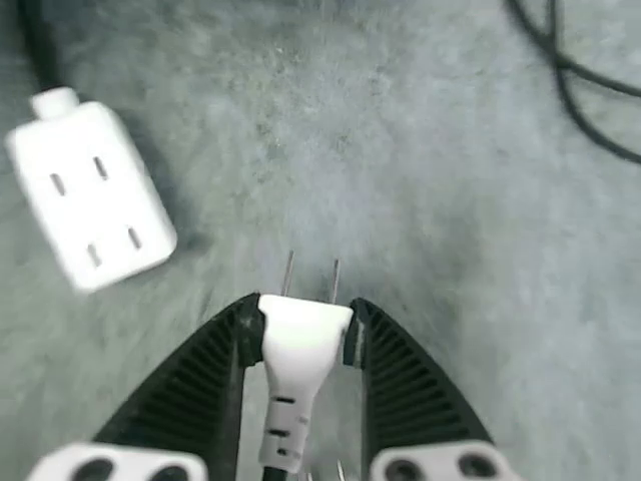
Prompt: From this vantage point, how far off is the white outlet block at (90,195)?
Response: approximately 13.8 centimetres

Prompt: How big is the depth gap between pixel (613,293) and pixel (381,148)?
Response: approximately 4.4 centimetres

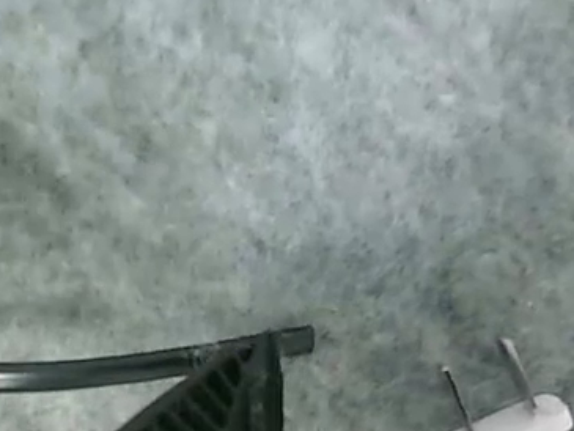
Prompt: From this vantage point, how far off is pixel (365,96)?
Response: approximately 13.3 centimetres

